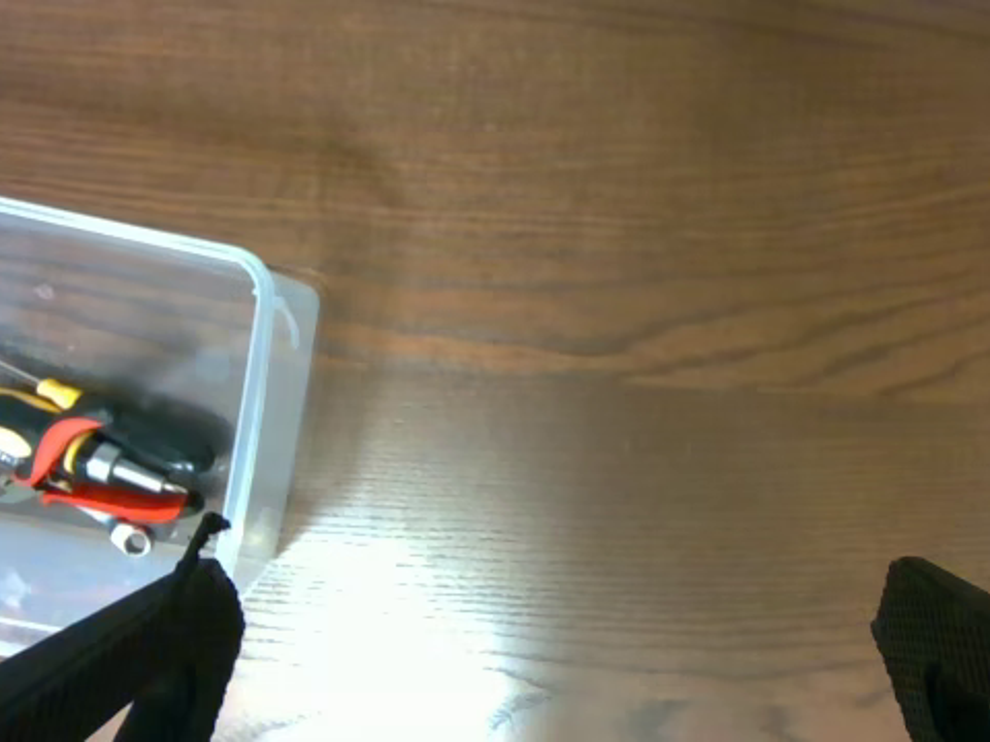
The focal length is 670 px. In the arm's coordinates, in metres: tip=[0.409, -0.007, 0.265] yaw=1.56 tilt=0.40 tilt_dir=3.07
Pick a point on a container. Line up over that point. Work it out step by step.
Container: at (153, 312)
Spot straight below the gripper: (543, 419)
Error right in the picture: about -0.215 m
Error up in the picture: about 0.059 m
Picture right, in the arm's axes = (cos(yaw), sin(yaw)) = (cos(1.56), sin(1.56)) = (0.011, 1.000)
Picture up, in the arm's axes = (-sin(yaw), cos(yaw)) = (-1.000, 0.011)
Move = error right * picture right + error up * picture up = -0.215 * (0.011, 1.000) + 0.059 * (-1.000, 0.011) = (-0.061, -0.214) m
Goal = tip + move = (0.409, -0.007) + (-0.061, -0.214) = (0.348, -0.221) m
Length of the move = sqrt((-0.061)^2 + (-0.214)^2) = 0.223 m
Lined up already (within 0.02 m)? 0.223 >= 0.02, so no
